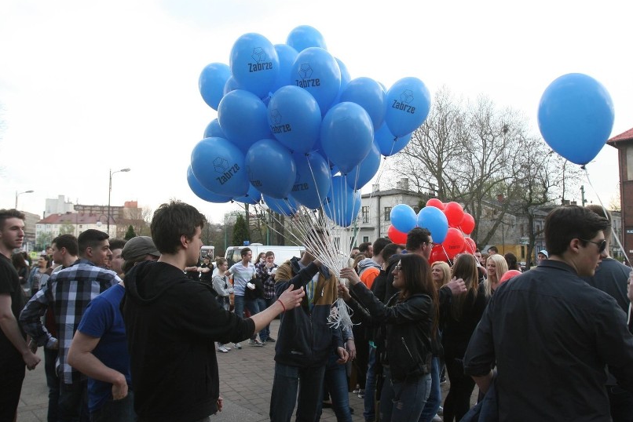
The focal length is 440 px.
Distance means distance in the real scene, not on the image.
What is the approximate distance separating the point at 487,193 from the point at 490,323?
34.0m

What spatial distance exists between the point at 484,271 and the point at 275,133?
11.0ft

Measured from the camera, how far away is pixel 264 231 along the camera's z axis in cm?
3692

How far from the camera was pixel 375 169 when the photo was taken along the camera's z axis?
528cm

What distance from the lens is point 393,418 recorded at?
3207 millimetres

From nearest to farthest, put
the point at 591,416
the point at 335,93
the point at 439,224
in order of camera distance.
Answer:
1. the point at 591,416
2. the point at 335,93
3. the point at 439,224

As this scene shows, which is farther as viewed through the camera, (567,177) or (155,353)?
(567,177)

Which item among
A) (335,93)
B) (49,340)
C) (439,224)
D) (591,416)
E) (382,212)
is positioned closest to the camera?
(591,416)

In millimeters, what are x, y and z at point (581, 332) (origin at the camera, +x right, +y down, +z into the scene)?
(1130, 520, 1845)

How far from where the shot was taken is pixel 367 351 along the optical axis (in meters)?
5.68

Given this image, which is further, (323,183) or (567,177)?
(567,177)

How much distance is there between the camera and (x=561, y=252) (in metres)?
2.05

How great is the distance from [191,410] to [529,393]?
1516mm

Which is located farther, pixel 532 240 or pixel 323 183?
pixel 532 240

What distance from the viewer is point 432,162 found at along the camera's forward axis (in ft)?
111

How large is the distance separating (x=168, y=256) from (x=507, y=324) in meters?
1.66

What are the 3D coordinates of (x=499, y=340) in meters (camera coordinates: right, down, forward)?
(0.88, 0.62, 2.08)

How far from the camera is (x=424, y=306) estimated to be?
319 centimetres

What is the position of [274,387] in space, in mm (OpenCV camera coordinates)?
(-343, 1442, 3567)

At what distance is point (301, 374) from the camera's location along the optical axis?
3.59 metres

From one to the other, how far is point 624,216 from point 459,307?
3171cm

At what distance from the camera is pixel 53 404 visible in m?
4.06

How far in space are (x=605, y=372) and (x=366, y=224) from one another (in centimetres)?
5452
